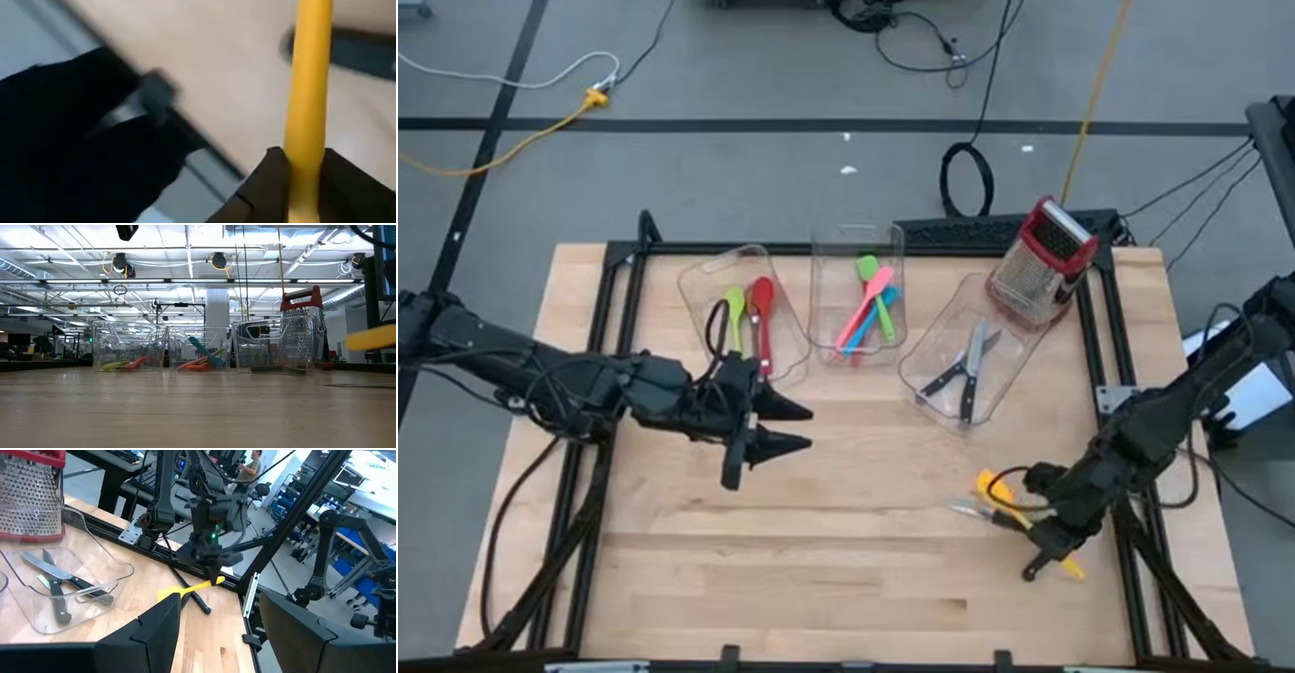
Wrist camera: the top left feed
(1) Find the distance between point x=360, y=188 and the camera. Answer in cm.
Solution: roughly 7.2 cm
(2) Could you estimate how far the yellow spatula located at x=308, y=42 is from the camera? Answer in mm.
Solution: roughly 77 mm
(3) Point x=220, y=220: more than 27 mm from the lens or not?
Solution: yes
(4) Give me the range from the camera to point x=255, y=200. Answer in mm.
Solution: roughly 71 mm
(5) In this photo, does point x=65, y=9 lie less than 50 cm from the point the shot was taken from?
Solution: yes
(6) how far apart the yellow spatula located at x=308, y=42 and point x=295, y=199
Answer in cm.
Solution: roughly 3.9 cm
